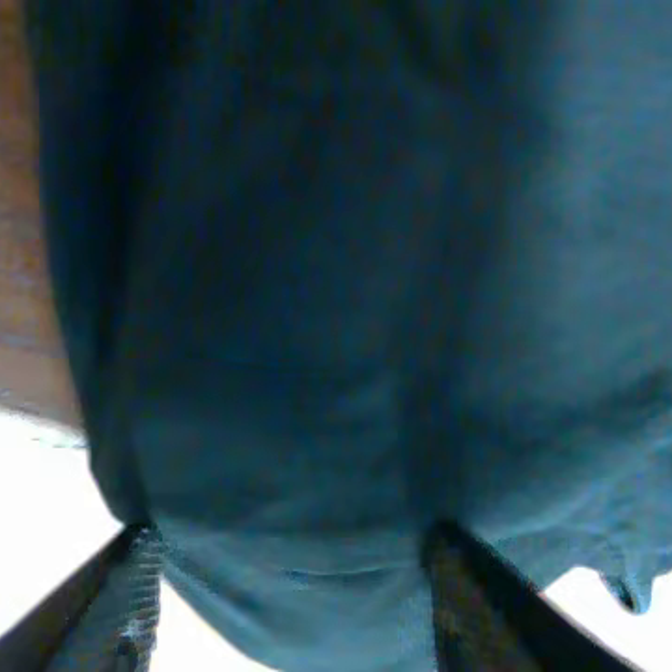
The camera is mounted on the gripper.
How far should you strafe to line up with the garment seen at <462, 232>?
1.3 inches to the right
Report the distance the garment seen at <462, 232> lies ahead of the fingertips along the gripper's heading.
1.3 inches
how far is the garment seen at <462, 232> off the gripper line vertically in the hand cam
1.6 inches up
